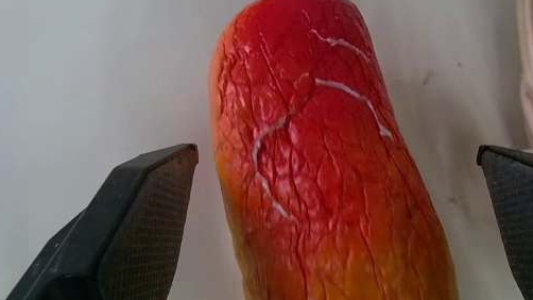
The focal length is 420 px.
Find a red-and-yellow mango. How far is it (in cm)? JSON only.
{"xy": [322, 193], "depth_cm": 8.3}
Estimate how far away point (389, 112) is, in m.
0.10
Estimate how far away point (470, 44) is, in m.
0.15
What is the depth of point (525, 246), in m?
0.08
